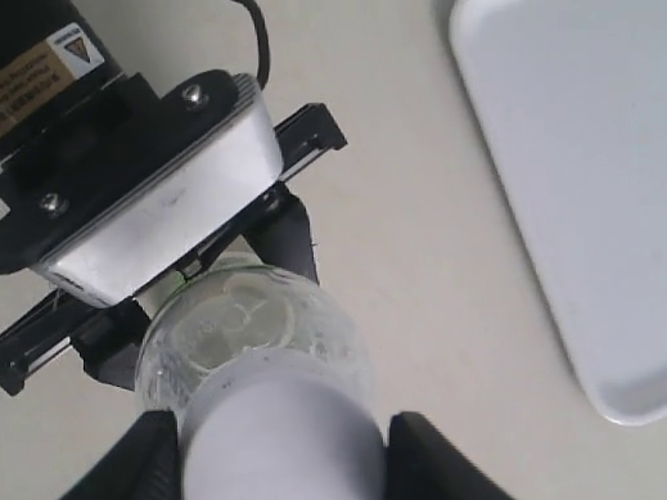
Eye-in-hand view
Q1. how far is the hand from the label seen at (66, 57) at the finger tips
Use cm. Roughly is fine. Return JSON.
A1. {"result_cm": 15}

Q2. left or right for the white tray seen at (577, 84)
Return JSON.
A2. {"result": "right"}

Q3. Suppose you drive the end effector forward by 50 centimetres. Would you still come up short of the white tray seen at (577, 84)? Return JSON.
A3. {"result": false}

